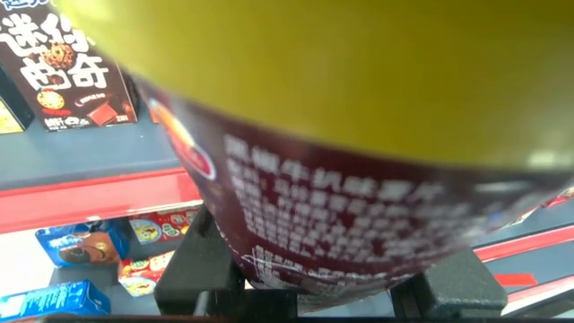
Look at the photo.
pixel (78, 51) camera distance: 0.262 m
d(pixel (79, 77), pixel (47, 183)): 0.102 m
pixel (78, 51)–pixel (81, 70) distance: 0.018 m
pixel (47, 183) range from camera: 0.270 m
